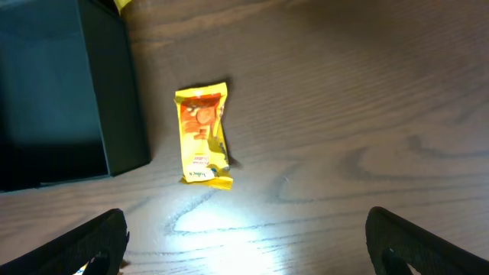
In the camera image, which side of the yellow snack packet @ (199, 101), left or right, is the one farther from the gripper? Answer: Left.
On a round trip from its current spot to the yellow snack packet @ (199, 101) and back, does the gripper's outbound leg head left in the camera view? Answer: Yes.
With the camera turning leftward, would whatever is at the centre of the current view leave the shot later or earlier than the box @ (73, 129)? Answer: Earlier.
